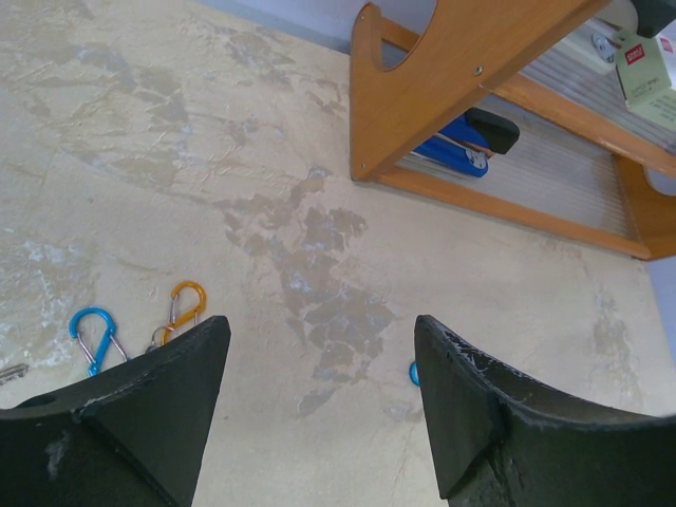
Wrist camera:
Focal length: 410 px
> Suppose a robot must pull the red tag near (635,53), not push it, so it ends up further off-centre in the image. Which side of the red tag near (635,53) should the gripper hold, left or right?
Right
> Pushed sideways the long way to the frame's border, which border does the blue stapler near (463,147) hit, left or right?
Left
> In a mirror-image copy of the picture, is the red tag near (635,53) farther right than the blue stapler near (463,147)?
No
